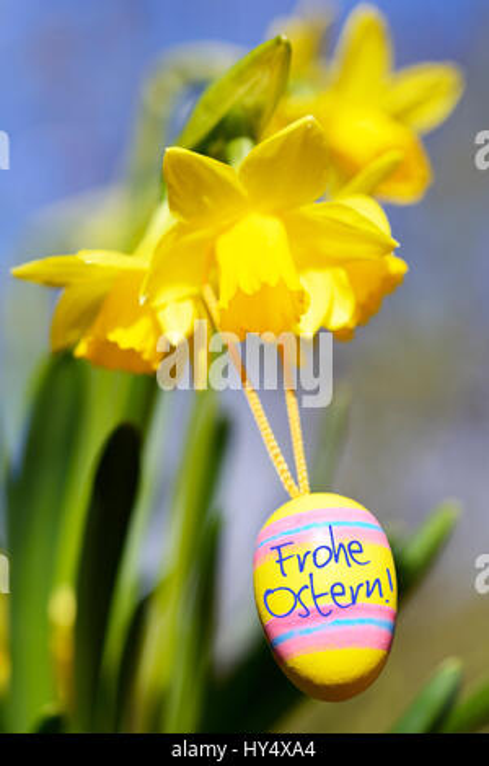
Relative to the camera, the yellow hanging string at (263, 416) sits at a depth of 25 centimeters.
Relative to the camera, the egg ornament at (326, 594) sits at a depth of 23 centimeters.
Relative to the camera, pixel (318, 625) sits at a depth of 23 centimeters.
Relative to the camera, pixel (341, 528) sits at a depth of 23 centimeters.
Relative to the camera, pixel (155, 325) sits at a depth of 25 centimeters.
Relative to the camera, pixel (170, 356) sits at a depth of 26 centimeters.
